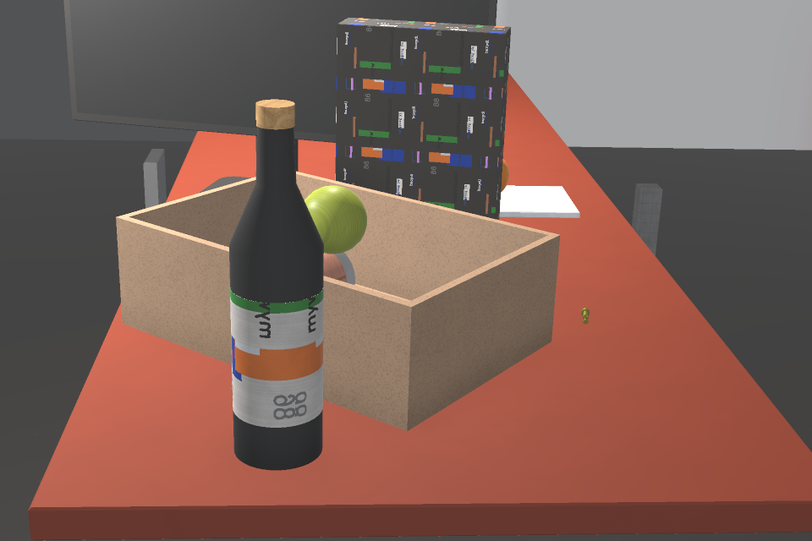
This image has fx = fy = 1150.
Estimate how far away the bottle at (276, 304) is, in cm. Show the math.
Real size ≈ 30.5 cm
Edge pixels: (276, 100), (276, 469)
Apparent size = 469 - 100 = 369 px
Distance from the camera = focal length × real size / apparent size = 1150 × 30.5 / 369 = 95.1 cm
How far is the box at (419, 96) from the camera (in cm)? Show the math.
Real size ≈ 20.3 cm
Edge pixels: (413, 199), (424, 22)
Apparent size = √((424 - 413)² + (199 - 22)²) = 177 px
Distance from the camera = focal length × real size / apparent size = 1150 × 20.3 / 177 = 131.9 cm
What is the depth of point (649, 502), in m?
0.928
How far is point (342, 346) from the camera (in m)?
1.048
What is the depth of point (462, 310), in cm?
105.7
